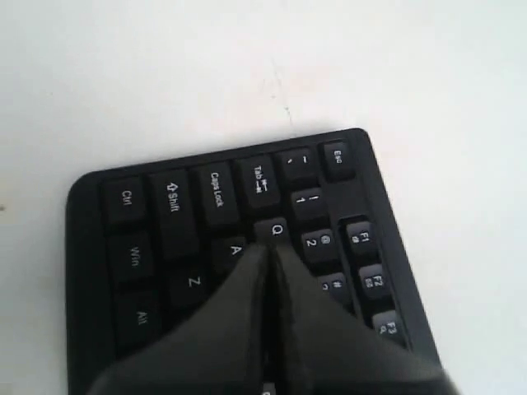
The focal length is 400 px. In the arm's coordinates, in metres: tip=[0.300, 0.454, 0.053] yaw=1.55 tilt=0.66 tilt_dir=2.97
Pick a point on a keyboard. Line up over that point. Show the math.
Keyboard: at (160, 230)
Where the gripper would land: (245, 298)
Gap right in the image ≈ -0.038 m
Gap up in the image ≈ 0.026 m
Image right, in the arm's axes = (cos(yaw), sin(yaw)) = (cos(1.55), sin(1.55)) = (0.021, 1.000)
Image up, in the arm's axes = (-sin(yaw), cos(yaw)) = (-1.000, 0.021)
Move = gap right * image right + gap up * image up = -0.038 * (0.021, 1.000) + 0.026 * (-1.000, 0.021) = (-0.027, -0.037) m
New position = tip + move = (0.300, 0.454) + (-0.027, -0.037) = (0.273, 0.417) m
Distance to move = sqrt((-0.027)^2 + (-0.037)^2) = 0.046 m
Lined up before moving (within 0.02 m)? 0.046 >= 0.02, so no
